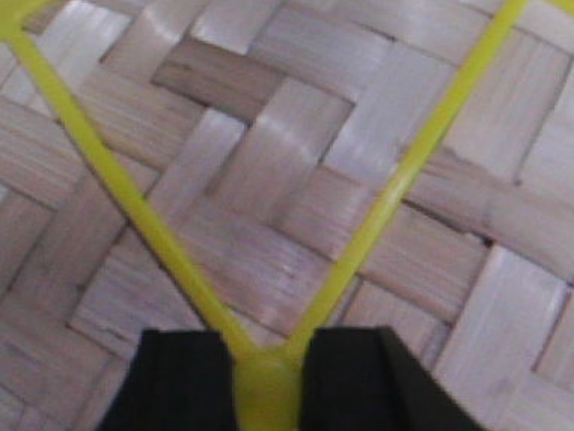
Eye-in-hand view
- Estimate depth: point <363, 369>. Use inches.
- about 4 in
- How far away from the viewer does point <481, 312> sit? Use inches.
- about 5 in
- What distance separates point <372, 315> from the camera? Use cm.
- about 13 cm
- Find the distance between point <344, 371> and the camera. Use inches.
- about 4 in
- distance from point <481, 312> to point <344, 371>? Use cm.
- about 4 cm
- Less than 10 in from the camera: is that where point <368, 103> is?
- yes
